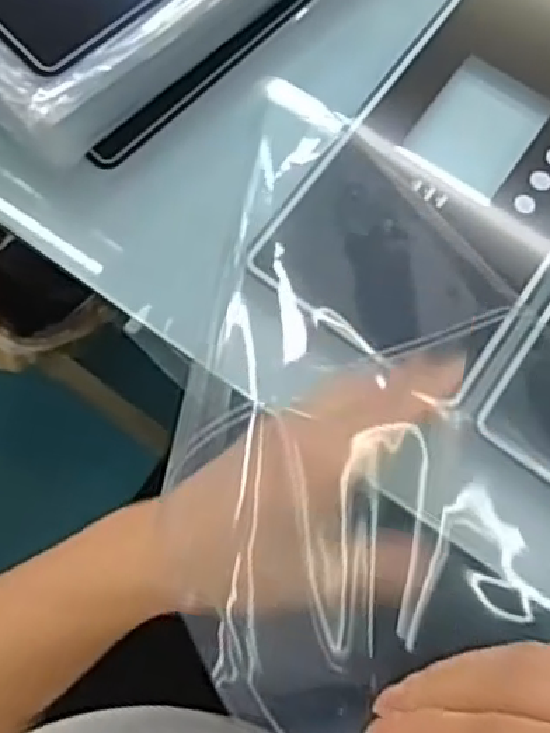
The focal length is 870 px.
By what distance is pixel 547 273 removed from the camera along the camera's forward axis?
1.469ft

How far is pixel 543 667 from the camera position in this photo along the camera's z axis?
29.9cm

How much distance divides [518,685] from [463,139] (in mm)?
288

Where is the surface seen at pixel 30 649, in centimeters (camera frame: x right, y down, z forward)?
(-9.5, 10.7, 35.1)

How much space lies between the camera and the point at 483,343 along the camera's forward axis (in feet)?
1.430

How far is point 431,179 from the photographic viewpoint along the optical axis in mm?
461

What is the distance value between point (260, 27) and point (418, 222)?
0.469ft

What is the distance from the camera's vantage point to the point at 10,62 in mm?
387

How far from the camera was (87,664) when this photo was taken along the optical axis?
0.371 meters

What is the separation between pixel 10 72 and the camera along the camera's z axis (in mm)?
387

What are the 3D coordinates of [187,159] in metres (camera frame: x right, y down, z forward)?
(-0.059, -0.140, 0.570)

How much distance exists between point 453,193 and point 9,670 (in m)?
0.307

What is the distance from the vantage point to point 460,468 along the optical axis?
42.1 centimetres

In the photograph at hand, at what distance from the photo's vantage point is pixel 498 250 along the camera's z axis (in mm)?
450

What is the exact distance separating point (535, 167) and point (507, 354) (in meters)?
0.108

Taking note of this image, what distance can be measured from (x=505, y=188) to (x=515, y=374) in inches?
4.04

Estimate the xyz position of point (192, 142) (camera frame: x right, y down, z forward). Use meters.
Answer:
(-0.055, -0.151, 0.570)
